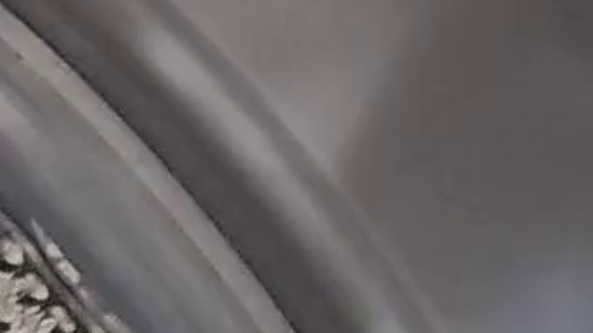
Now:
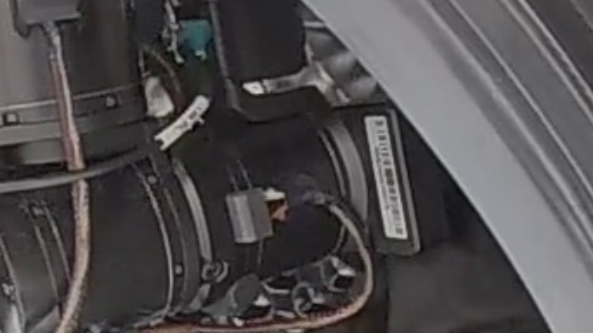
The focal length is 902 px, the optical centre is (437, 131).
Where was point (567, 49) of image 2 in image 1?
[236, 257]
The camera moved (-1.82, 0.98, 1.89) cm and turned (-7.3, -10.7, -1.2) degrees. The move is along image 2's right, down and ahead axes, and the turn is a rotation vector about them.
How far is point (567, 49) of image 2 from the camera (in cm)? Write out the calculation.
Match in image 1: (236, 257)
Lens distortion: small
Corrected for the turn = (236, 257) rotated by (7.3, 10.7, 1.2) degrees = (408, 137)
Disparity in x = 408 - 567 = -159 px
Pixels from centre = 408 - 437 = -29 px
Depth = (focal length * move right - pixels from centre * move ahead) / disparity = (902 * (-1.82) - (-29) * 1.89) / (-159) = (-1641.64 - (-54.81)) / (-159) = -1586.83 / (-159) = 10.0 cm
